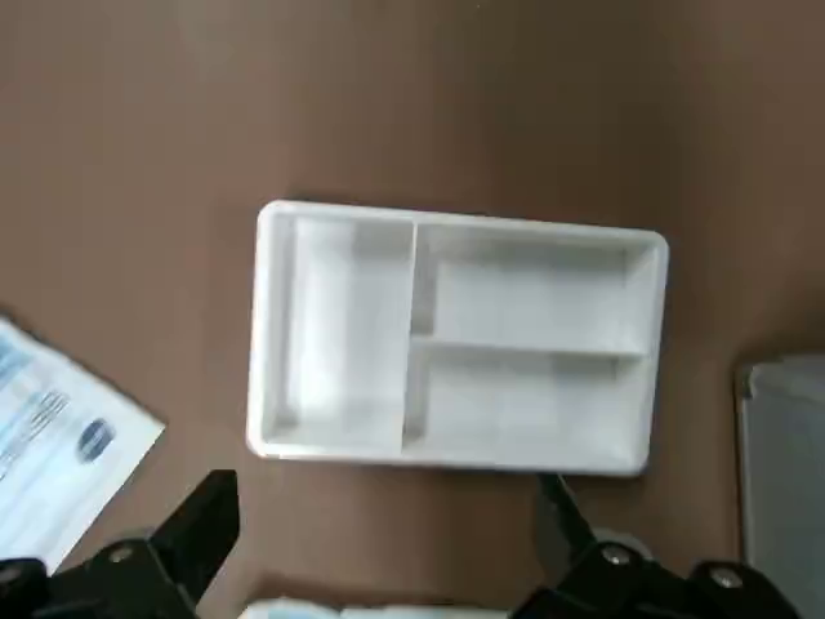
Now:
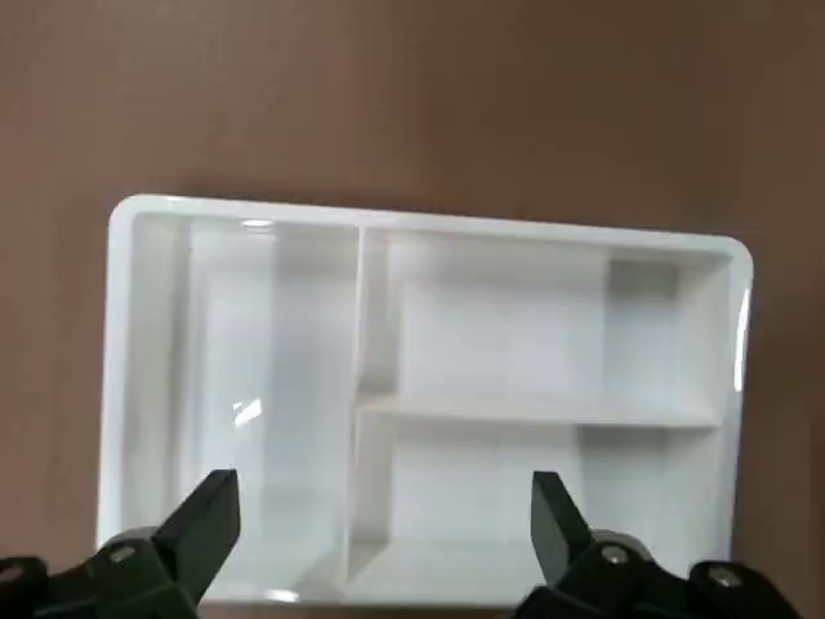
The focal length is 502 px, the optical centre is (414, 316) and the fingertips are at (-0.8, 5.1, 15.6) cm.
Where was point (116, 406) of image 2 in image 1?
[262, 348]
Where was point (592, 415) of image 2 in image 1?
[564, 347]
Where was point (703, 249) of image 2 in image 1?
[636, 239]
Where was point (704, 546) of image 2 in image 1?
[634, 434]
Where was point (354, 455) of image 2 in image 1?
[405, 374]
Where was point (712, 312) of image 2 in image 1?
[644, 281]
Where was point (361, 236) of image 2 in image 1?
[415, 229]
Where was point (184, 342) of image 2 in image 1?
[293, 298]
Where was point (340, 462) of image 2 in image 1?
[397, 377]
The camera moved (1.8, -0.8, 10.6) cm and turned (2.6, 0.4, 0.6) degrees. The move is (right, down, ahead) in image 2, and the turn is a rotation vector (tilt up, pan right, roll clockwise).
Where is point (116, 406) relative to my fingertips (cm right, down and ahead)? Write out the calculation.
In image 1: (262, 348)
Lens distortion: small
Without the rotation = (262, 348) rotated by (-2.6, -0.4, -0.6) degrees = (258, 373)
Parallax in x = 258 - 116 = 142 px
Pixels from centre = 258 - 414 = -156 px
Depth = (focal length · move right - pixels from centre · move ahead) / parallax = (502 · 1.8 - (-156) · 10.6) / 142 = (903.6 - (-1653.6)) / 142 = 2557.2 / 142 = 18.0 cm
Right of the camera = (x - centre x) · depth / focal length = (116 - 414) · 18.0 / 502 = -10.7 cm
Down from the camera = (y - centre y) · depth / focal length = (406 - 316) · 18.0 / 502 = 3.2 cm
Offset = (right, down, depth) - fingertips = (-10.7, 3.2, 18.0) - (-0.8, 5.1, 15.6) = (-9.9, -1.9, 2.4) cm
Would closing now pinch that exact spot? no
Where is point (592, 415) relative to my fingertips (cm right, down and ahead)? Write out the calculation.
In image 1: (564, 347)
Lens distortion: small
Without the rotation = (564, 347) rotated by (-2.6, -0.4, -0.6) degrees = (561, 368)
Parallax in y = 368 - 415 = -47 px
Pixels from centre = 368 - 316 = 52 px
Depth = (focal length · move down - pixels from centre · move ahead) / parallax = (502 · (-0.8) - 52 · 10.6) / (-47) = (-401.6 - 551.2) / (-47) = -952.8 / (-47) = 20.3 cm
Right of the camera = (x - centre x) · depth / focal length = (592 - 414) · 20.3 / 502 = 7.2 cm
Down from the camera = (y - centre y) · depth / focal length = (415 - 316) · 20.3 / 502 = 4.0 cm
Offset = (right, down, depth) - fingertips = (7.2, 4.0, 20.3) - (-0.8, 5.1, 15.6) = (8.0, -1.1, 4.7) cm
Would closing now pinch that exact spot? no
